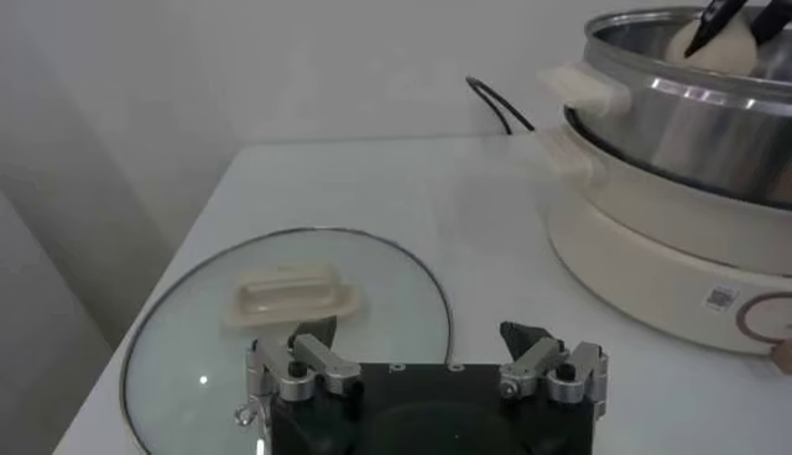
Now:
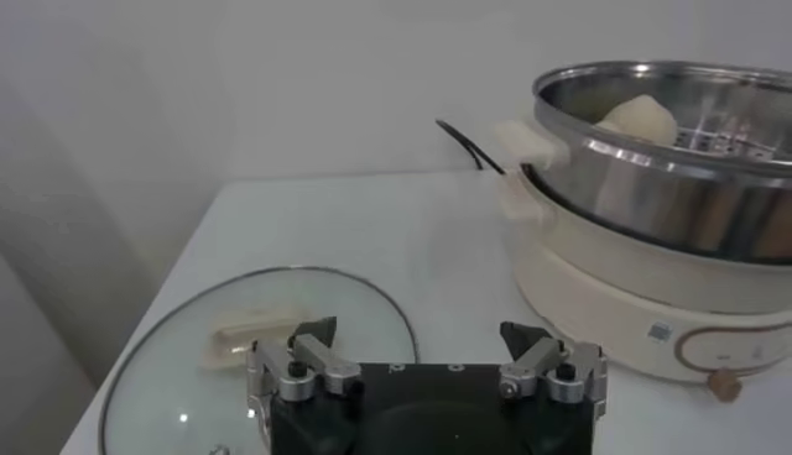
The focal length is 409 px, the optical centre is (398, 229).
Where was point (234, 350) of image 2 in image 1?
[260, 308]
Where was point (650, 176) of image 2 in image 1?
[724, 116]
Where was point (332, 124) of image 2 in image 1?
[356, 84]
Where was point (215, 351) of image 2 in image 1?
[240, 308]
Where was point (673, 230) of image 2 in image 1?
[745, 178]
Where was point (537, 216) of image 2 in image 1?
[587, 170]
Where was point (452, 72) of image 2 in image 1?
[484, 27]
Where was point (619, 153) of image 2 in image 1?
[687, 93]
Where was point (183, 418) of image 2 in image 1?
[204, 380]
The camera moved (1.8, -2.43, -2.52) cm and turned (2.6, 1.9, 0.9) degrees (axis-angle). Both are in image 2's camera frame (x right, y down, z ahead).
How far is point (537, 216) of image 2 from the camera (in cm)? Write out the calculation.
In image 1: (587, 170)
Lens distortion: small
Without the rotation = (587, 170) rotated by (-2.6, -1.9, -0.9) degrees = (569, 187)
Shift in x = 569 - 537 = 32 px
Pixels from centre = 569 - 398 = 171 px
Depth = (focal length * move right - pixels from centre * move ahead) / shift = (409 * 1.8 - 171 * (-2.52)) / 32 = (736.2 - (-430.92)) / 32 = 1167.12 / 32 = 36.5 cm
